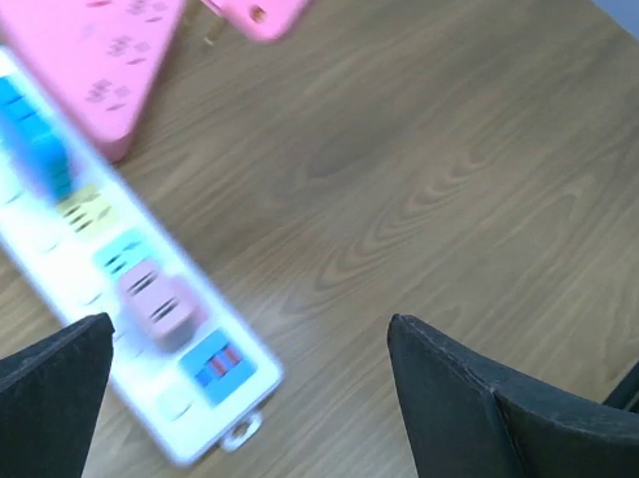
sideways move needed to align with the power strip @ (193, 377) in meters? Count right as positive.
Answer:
-0.037
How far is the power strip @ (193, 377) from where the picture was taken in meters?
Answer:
0.286
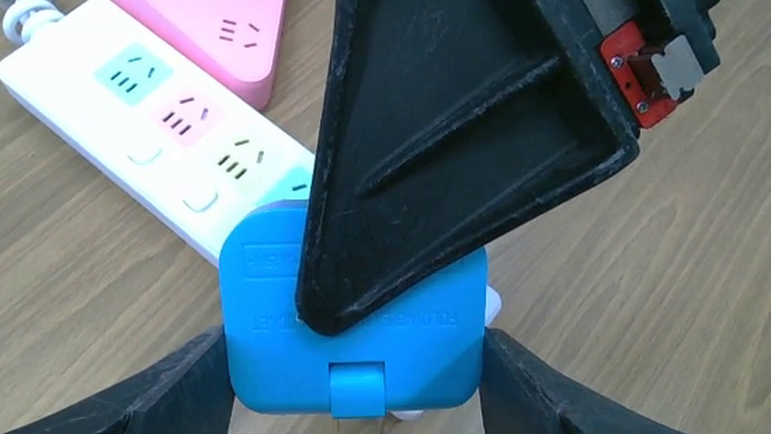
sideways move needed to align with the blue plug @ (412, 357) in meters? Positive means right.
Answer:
0.014
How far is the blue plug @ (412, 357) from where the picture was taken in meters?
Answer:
0.135
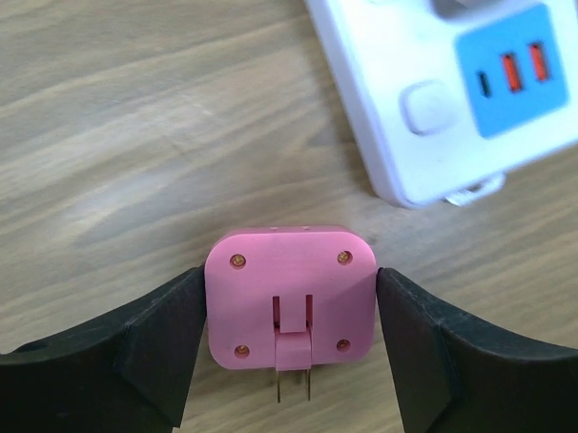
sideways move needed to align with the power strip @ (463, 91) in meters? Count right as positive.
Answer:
0.056
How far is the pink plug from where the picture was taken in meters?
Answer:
0.138
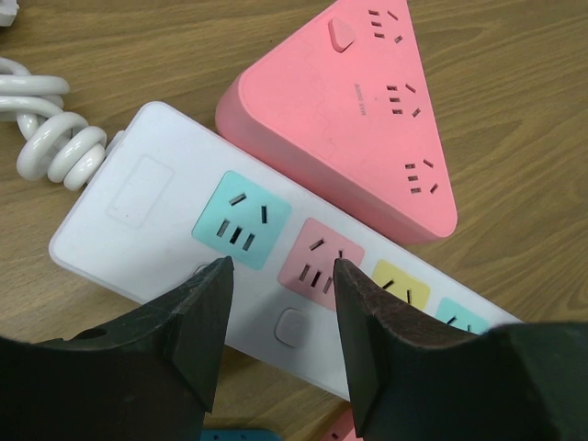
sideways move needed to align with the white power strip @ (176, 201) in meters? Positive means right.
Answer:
-0.042
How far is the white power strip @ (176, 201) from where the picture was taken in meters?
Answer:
0.143
